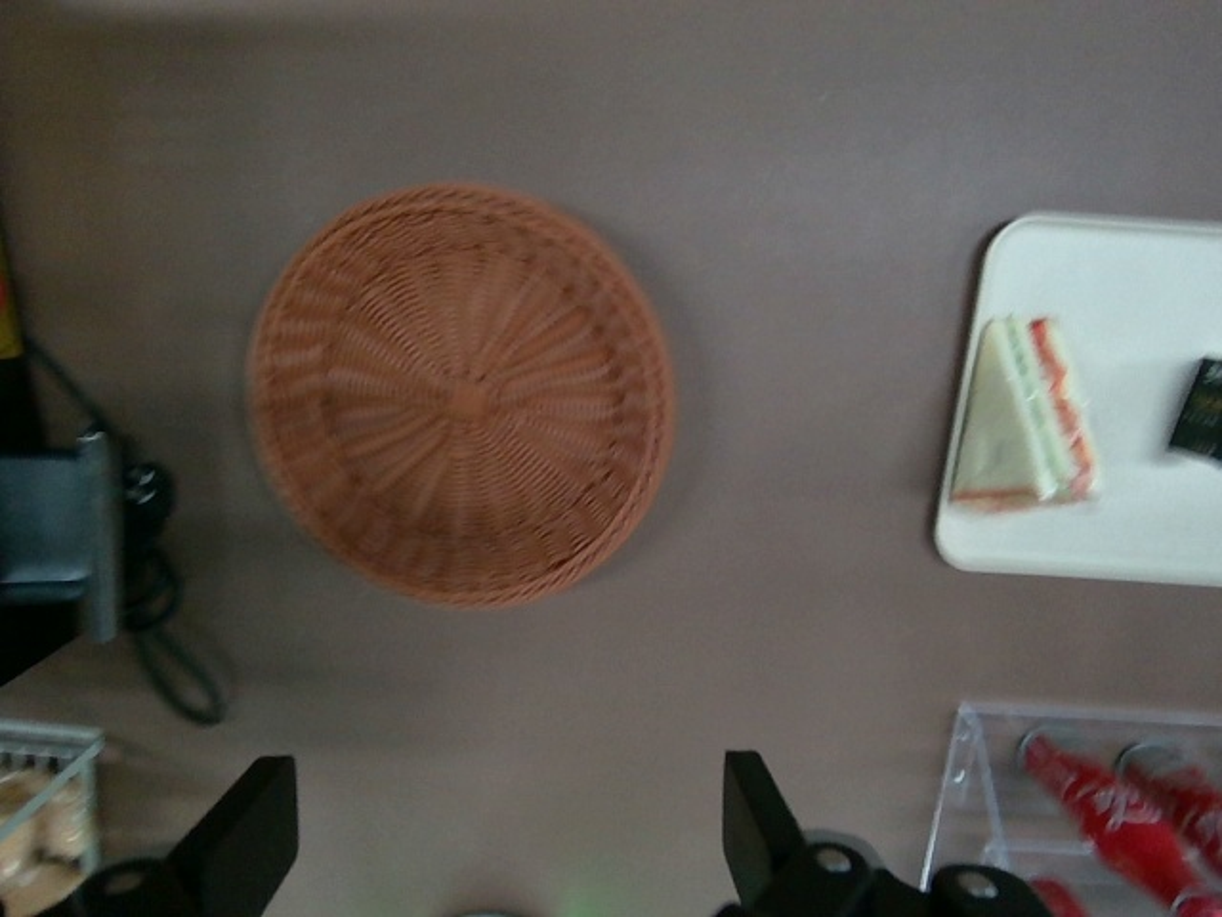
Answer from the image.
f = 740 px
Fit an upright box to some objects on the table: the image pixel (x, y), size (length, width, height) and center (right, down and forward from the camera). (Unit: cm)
1. round wicker basket: [461, 392]; [28.4, 28.4, 5.8]; [-10.3, -4.0, 53.7] cm

